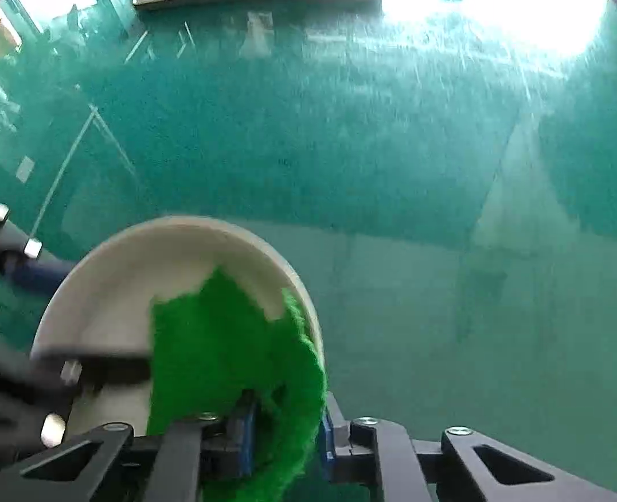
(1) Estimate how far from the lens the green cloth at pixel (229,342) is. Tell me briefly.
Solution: It's about 126 mm away.
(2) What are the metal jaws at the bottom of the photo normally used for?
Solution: Gripping and holding things
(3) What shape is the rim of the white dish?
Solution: The rim of the white dish is round.
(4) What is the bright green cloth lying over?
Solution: The white dish
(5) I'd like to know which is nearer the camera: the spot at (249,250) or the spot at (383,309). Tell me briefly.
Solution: The spot at (249,250).
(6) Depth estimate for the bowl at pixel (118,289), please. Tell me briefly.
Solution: It's about 154 mm away.
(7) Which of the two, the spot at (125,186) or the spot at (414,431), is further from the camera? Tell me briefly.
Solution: The spot at (125,186) is further.
